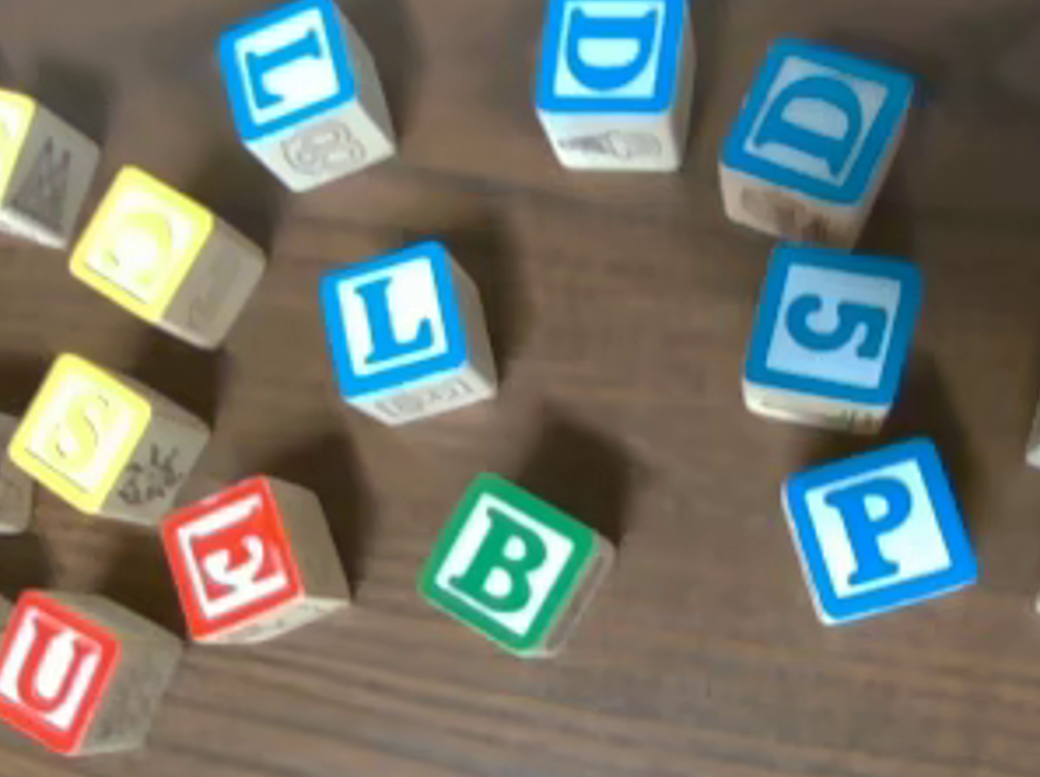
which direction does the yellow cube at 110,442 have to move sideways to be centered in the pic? right
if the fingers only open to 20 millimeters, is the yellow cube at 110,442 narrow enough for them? no
